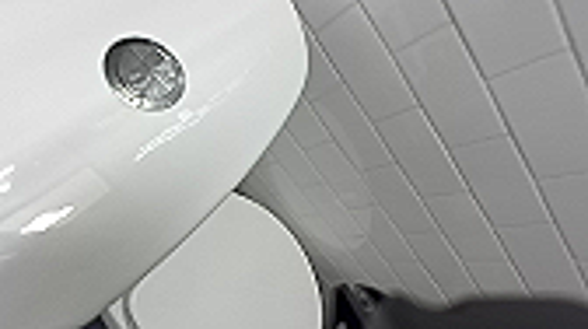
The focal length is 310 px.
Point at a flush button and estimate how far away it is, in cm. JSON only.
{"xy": [145, 75], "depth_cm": 23.0}
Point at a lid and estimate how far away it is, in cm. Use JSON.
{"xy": [229, 281], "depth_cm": 63.0}
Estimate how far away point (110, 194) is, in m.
0.20
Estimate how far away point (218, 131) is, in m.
0.26
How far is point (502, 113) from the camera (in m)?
0.36
